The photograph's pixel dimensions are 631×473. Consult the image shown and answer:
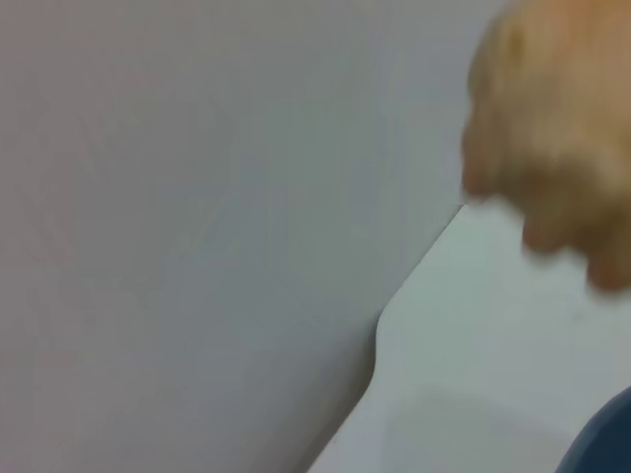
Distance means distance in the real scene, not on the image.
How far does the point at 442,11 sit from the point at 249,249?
175mm

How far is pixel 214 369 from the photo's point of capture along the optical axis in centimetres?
34.9

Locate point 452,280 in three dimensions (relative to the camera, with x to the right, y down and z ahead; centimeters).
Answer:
(7.9, 2.5, 45.2)

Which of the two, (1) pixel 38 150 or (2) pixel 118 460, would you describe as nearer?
(1) pixel 38 150

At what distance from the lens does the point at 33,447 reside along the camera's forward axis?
28.3 centimetres

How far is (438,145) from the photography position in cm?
45.5

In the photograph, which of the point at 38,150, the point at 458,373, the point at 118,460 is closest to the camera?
the point at 38,150

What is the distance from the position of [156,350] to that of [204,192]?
6.7cm

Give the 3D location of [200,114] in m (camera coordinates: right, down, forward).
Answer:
(-0.045, -0.047, 0.306)

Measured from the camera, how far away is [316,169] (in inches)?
14.60

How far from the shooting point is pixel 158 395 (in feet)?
1.070

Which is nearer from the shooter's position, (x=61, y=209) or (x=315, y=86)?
(x=61, y=209)

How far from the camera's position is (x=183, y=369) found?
1.094 feet

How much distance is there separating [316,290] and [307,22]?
5.14 inches

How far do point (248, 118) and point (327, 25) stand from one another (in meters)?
0.061

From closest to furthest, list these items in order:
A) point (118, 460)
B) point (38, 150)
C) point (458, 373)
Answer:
point (38, 150) → point (118, 460) → point (458, 373)

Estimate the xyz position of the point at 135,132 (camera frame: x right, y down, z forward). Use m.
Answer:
(-0.064, -0.037, 0.284)

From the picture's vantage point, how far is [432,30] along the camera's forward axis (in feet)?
1.375

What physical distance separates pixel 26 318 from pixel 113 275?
0.036 m

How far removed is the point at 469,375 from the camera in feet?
1.316

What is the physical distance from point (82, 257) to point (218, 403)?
4.36 inches

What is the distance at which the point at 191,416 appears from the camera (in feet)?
1.129
